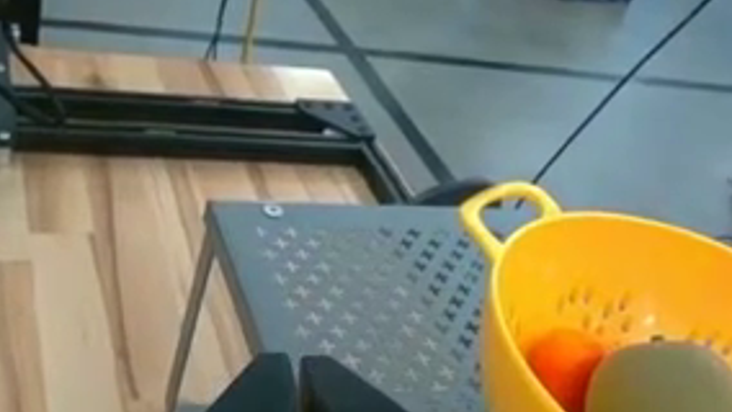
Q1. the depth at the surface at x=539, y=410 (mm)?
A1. Approx. 246 mm

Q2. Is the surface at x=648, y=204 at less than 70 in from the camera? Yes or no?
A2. No

